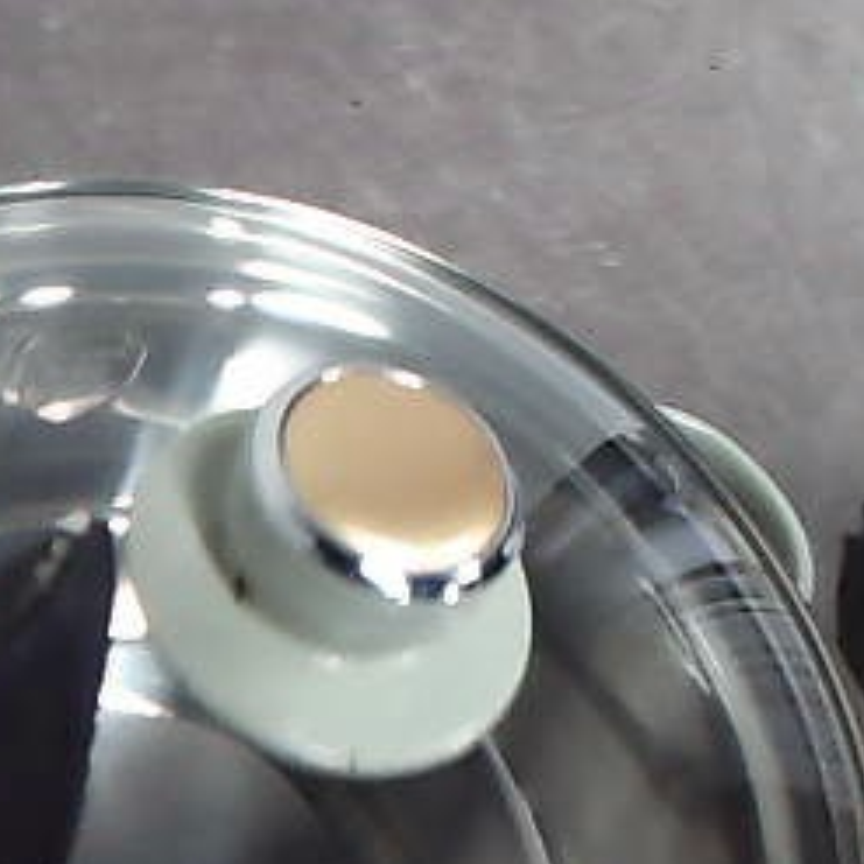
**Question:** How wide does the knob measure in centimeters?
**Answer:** 6.0 centimeters

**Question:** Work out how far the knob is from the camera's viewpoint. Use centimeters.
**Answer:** 24.4 centimeters

